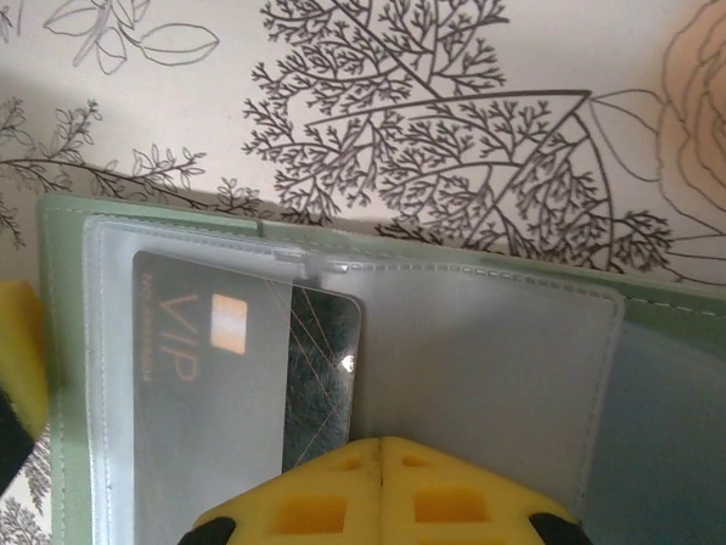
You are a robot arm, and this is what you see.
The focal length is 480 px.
Estimate the distance from the camera to the spot at pixel column 139, row 295.
a: 6.9 centimeters
b: 11.4 centimeters
b
I'm wondering how far the VIP card @ column 225, row 353 is from the card holder @ column 152, row 208.
a: 3.6 centimeters
b: 2.1 centimeters
a
What distance separates the card holder @ column 152, row 208 from the camera?
a: 17.0 centimeters
b: 10.7 centimeters
b
What's the range from the camera to the VIP card @ column 225, row 353?
a: 18.5 centimeters
b: 6.1 centimeters
c: 3.5 centimeters
d: 10.6 centimeters
d
Would you say the spot at pixel column 43, row 147 is behind the spot at pixel column 623, row 543, depth-wise, from the camera's view?
a: No
b: Yes
b
When you look at this photo, can you tell me which of the two, the spot at pixel column 629, row 360 or the spot at pixel column 274, row 217, is positioned farther away from the camera that took it?
a: the spot at pixel column 274, row 217
b: the spot at pixel column 629, row 360
a
How far is the spot at pixel column 43, row 147 from the spot at pixel column 364, row 402?
a: 10.3 centimeters
b: 22.0 centimeters
a
Checking: how far is the spot at pixel column 364, row 402 from my camera right now?
a: 9.5 centimeters
b: 3.1 centimeters
c: 1.7 centimeters
d: 5.4 centimeters
a
